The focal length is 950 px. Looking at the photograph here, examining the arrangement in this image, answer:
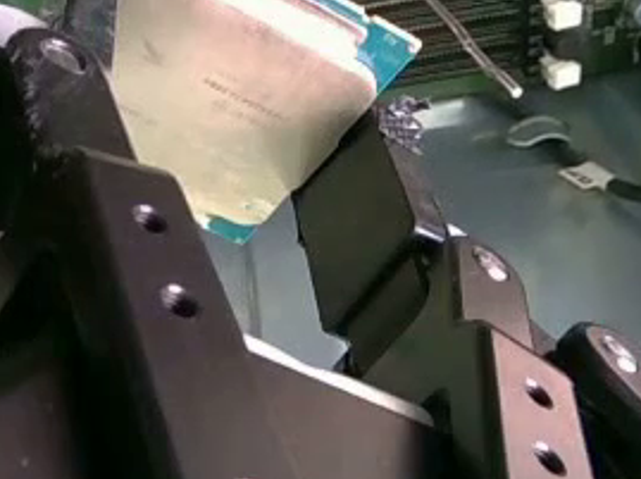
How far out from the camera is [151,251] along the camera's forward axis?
0.083 metres

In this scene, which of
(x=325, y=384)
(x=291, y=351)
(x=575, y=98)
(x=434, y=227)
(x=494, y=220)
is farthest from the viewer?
(x=575, y=98)

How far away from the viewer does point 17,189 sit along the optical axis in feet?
0.328

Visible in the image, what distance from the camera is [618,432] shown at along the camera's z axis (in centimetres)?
11.0

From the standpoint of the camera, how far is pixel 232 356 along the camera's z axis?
0.078 metres

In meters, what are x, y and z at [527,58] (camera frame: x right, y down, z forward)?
(0.061, -0.054, 0.290)

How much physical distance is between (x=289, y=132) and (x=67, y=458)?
0.284 feet

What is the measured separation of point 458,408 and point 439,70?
20.8 centimetres

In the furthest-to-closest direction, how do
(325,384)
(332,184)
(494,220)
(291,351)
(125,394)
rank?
(494,220)
(291,351)
(332,184)
(325,384)
(125,394)

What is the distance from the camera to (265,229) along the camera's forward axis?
266 millimetres

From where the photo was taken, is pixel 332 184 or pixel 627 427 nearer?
pixel 627 427

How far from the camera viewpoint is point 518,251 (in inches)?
10.22

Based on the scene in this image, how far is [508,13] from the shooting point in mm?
280

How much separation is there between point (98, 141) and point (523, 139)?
0.678 feet

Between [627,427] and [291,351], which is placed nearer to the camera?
[627,427]

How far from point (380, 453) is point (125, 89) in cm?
7.6

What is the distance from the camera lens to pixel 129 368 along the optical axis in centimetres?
7.2

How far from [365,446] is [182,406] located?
2.4 cm

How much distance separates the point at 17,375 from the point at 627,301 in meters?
0.197

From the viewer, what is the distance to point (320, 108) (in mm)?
145

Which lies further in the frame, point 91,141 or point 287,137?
point 287,137

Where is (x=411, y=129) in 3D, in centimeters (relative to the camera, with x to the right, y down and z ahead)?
(1.3, -1.7, 14.6)

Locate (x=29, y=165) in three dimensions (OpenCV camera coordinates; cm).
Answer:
(-3.0, -0.8, 9.6)
